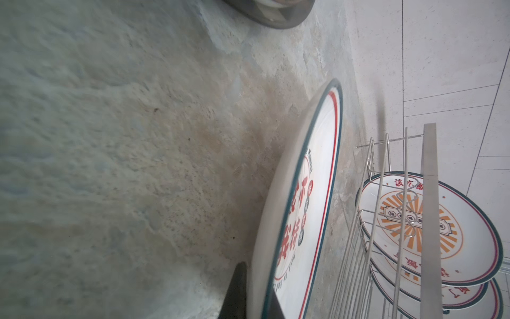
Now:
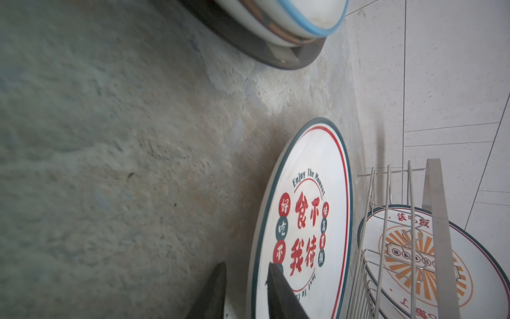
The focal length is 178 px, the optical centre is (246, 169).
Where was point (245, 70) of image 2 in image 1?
[241, 34]
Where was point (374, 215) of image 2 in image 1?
[372, 182]
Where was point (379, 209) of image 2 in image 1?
[377, 177]
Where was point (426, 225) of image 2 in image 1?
[422, 188]
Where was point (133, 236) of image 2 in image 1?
[160, 156]
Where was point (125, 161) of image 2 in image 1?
[151, 98]
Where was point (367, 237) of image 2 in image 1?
[363, 202]
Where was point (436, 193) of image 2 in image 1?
[428, 154]
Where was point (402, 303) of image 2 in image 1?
[395, 256]
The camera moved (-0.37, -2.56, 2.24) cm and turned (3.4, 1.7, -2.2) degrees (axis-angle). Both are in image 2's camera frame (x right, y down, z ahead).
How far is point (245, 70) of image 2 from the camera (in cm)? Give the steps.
Match in image 1: (241, 34)
Lens distortion: small, but non-square pixels can throw off triangulation
Depth ≈ 10.9 cm
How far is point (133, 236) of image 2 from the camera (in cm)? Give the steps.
Match in image 1: (160, 156)
Lens distortion: small, but non-square pixels can throw off triangulation
Depth ≈ 6.6 cm
